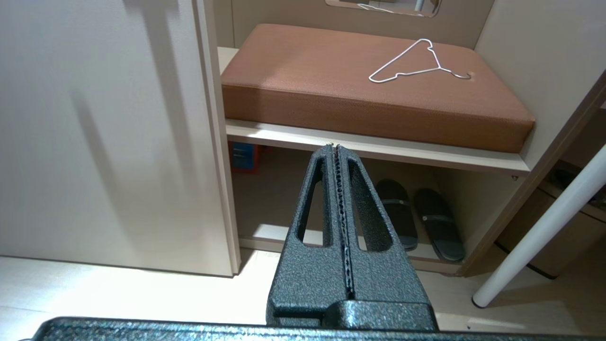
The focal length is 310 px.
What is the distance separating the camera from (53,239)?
0.807m

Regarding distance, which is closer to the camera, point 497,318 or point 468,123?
point 468,123

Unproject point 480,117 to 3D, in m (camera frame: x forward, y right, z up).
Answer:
(0.635, 0.377, 0.112)

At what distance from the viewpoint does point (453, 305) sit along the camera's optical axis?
869 millimetres

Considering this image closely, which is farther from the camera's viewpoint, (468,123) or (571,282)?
(571,282)

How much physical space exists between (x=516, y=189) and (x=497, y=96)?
21.4 centimetres

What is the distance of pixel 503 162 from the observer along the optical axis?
66.0 cm

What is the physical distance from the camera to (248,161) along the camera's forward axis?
43.01 inches

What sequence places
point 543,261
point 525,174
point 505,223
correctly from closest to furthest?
point 525,174
point 505,223
point 543,261

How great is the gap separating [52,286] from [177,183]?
524 millimetres

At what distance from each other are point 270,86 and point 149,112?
244 millimetres

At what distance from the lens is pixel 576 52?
56.1 cm

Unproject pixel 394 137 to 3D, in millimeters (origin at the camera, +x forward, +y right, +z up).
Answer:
(684, 209, 77)

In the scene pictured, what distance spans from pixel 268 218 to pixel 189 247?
268 millimetres

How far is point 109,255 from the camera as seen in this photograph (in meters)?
0.838

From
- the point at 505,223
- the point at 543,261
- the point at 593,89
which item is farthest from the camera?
the point at 543,261

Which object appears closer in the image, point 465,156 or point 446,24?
point 465,156

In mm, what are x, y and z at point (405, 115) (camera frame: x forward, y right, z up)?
(649, 221, 118)

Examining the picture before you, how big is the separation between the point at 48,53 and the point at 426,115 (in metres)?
0.680

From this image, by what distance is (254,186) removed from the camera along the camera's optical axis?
41.81 inches

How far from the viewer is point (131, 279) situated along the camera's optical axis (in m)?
0.845

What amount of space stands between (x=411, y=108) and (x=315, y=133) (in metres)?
0.212

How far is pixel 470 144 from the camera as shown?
675 millimetres
